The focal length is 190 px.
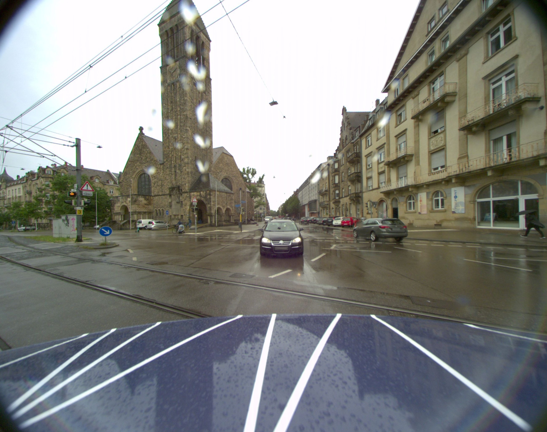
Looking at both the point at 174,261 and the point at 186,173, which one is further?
the point at 186,173

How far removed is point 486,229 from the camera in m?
14.4

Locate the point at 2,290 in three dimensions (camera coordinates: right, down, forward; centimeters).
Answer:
(-681, 181, 480)

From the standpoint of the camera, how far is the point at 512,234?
1267 cm

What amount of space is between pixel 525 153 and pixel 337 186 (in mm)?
33230

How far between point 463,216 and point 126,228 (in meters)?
47.8

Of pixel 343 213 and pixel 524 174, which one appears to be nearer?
pixel 524 174

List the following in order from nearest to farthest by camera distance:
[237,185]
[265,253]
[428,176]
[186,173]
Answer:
[265,253]
[428,176]
[186,173]
[237,185]

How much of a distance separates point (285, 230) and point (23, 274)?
32.4 ft

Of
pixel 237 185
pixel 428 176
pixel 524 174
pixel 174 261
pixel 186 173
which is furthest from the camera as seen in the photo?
pixel 237 185

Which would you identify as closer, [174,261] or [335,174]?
[174,261]

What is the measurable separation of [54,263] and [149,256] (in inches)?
130

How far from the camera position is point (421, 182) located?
20.3 meters

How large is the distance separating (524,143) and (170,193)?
4509 centimetres

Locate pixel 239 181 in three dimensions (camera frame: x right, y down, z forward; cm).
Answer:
(-1003, -1028, 5451)

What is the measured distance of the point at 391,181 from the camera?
25538 millimetres

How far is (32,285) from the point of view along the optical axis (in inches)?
203

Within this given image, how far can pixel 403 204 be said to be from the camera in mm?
23173

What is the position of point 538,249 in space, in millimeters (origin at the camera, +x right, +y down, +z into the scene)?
(12990, 1520, 9461)

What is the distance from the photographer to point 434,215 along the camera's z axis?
61.7 ft

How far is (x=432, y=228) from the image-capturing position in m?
19.0

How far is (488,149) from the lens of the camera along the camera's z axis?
1404cm

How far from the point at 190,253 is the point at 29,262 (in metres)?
6.33
